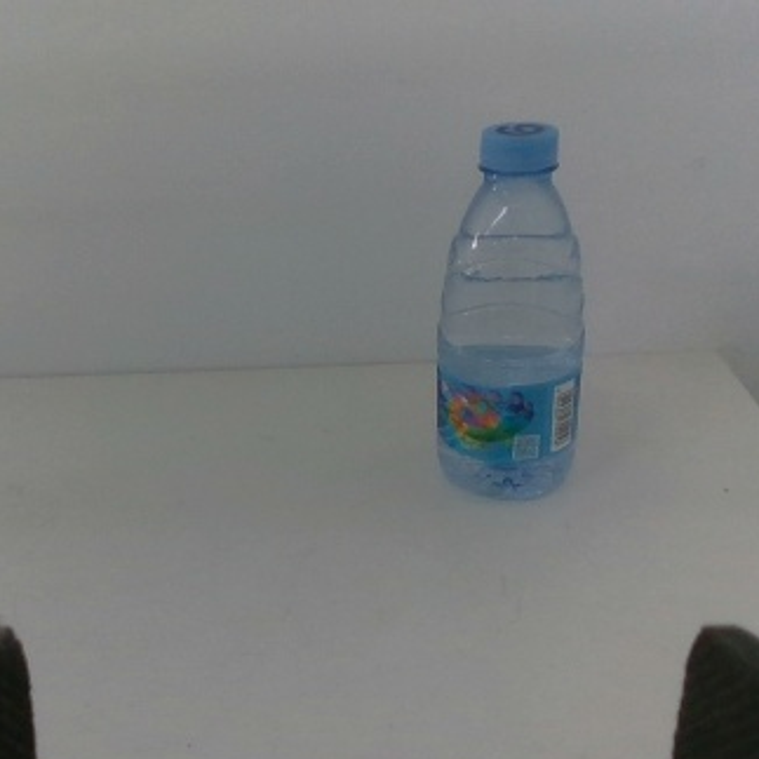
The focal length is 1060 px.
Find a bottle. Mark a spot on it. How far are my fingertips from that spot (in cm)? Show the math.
Where the fingertips would meet: pixel (357, 703), depth: about 11.9 cm
Bottle: pixel (515, 301), depth: about 46.2 cm
Forward = object depth - fingertip depth = 46.2 - 11.9 = 34.3 cm
Right of the fingertips: about 8.8 cm
Down from the fingertips: about -8.3 cm
Total distance = sqrt(forward^2 + right^2 + down^2) = sqrt(34.3^2 + 8.8^2 + (-8.3)^2) = 36.4 cm
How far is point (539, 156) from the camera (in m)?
0.441
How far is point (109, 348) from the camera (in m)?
0.662
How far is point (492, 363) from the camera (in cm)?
47.0
